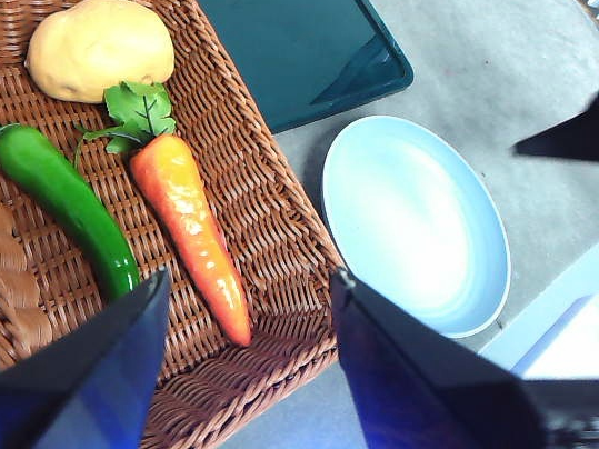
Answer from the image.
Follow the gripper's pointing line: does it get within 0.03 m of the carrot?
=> No.
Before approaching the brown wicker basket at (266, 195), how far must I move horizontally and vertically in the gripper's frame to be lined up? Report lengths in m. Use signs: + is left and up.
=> [-0.010, -0.053]
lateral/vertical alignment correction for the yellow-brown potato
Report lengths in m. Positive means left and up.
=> [0.090, 0.041]
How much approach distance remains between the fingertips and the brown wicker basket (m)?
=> 0.197
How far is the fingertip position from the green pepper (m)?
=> 0.182
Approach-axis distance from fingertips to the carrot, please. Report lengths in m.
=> 0.162
